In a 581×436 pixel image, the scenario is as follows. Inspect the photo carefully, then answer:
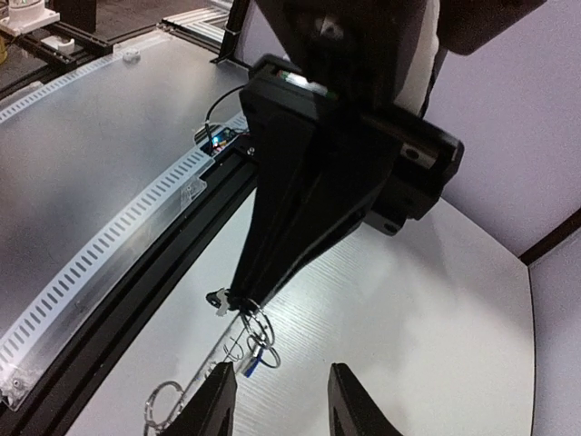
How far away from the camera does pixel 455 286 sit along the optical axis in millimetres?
522

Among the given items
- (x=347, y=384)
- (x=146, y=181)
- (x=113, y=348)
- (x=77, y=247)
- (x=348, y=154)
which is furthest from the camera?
(x=146, y=181)

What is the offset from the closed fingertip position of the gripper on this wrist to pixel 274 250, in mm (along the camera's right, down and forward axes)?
(-3, -40, 21)

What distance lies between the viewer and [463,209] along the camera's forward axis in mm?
726

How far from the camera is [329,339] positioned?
0.386 metres

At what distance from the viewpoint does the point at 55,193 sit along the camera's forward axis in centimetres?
36.6

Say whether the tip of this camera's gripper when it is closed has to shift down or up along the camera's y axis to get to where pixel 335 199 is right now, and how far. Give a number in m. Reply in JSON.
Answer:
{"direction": "up", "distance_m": 0.059}

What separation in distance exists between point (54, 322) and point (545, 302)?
97.1 cm

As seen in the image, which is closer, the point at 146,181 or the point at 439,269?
the point at 146,181

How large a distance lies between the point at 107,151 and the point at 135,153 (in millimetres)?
49

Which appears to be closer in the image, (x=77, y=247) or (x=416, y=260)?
(x=77, y=247)

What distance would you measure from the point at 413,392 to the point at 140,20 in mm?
3401

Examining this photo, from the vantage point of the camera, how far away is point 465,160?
2.121ft

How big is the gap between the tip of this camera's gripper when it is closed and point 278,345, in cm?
28.5

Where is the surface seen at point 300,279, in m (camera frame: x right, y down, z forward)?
(0.024, 0.084, 0.426)

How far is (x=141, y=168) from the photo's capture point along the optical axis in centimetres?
44.6

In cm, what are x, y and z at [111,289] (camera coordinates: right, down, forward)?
(-20.5, 8.4, 32.8)

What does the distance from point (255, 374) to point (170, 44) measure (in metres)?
0.794

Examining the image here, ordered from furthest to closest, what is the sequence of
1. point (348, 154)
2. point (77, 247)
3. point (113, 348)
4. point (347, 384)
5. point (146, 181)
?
point (146, 181) → point (77, 247) → point (113, 348) → point (348, 154) → point (347, 384)

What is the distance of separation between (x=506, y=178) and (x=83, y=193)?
86.8 centimetres

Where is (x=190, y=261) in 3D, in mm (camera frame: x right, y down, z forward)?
(-119, 55, 388)

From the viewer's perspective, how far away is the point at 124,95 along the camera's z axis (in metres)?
0.531

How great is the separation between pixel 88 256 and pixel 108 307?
74 mm

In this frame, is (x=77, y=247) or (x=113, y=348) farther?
(x=77, y=247)

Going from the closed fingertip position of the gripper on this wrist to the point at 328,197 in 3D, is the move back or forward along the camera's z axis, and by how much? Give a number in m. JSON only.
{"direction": "forward", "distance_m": 0.019}

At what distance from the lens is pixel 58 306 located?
0.948 ft

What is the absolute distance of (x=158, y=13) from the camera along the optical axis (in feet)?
8.629
